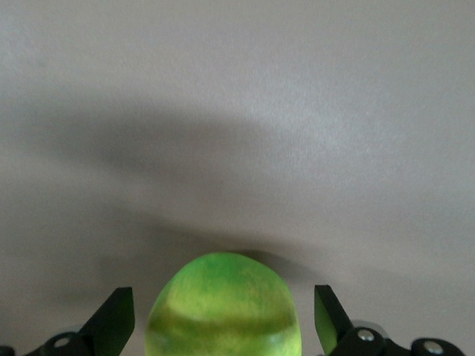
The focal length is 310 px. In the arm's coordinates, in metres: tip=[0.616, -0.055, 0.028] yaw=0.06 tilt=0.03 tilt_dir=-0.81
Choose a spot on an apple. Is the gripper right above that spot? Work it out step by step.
Apple: pixel (221, 321)
Going straight down, the gripper lands at: (224, 292)
Gap right in the image ≈ 0.000 m
Gap up in the image ≈ 0.001 m
Image right, in the arm's axes = (cos(yaw), sin(yaw)) = (cos(0.06), sin(0.06)) = (0.998, 0.060)
Image up, in the arm's axes = (-sin(yaw), cos(yaw)) = (-0.060, 0.998)
Move = gap right * image right + gap up * image up = 0.000 * (0.998, 0.060) + 0.001 * (-0.060, 0.998) = (0.000, 0.001) m
Target = tip + move = (0.616, -0.055) + (0.000, 0.001) = (0.616, -0.054) m
Distance to move = sqrt(0.000^2 + 0.001^2) = 0.001 m
Lined up (within 0.02 m)? 0.001 < 0.02, so yes
